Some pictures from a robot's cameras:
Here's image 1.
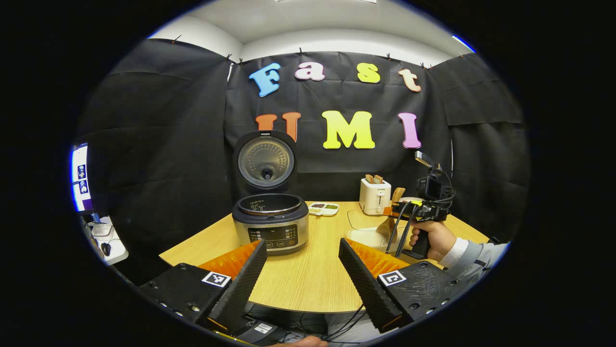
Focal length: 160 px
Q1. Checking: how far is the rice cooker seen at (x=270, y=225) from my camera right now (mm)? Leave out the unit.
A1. 356

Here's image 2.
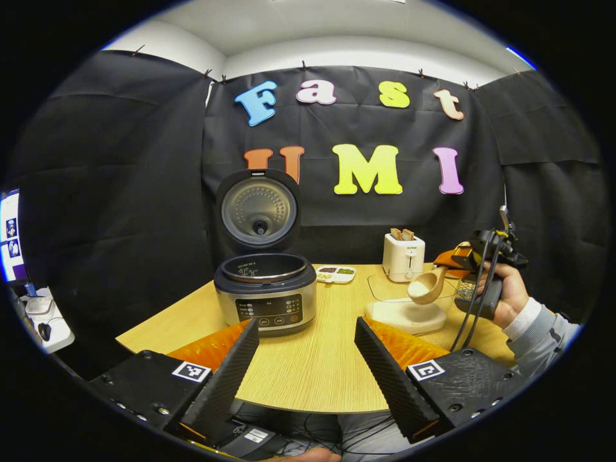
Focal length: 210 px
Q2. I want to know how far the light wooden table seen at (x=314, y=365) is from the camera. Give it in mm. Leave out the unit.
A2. 293

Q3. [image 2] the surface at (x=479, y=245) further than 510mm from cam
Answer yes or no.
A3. No.

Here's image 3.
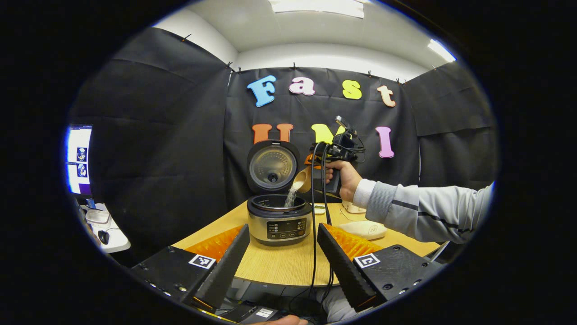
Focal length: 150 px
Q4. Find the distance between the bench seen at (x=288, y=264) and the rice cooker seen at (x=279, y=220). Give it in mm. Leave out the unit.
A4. 156

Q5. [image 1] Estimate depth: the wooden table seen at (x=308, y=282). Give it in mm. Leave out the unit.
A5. 273

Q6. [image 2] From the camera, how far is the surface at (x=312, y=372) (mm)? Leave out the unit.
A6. 273

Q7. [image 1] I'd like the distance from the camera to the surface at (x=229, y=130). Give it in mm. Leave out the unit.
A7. 1007

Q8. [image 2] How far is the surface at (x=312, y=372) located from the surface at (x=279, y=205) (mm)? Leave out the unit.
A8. 447

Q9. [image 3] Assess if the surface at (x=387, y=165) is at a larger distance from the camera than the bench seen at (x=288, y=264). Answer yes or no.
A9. Yes.

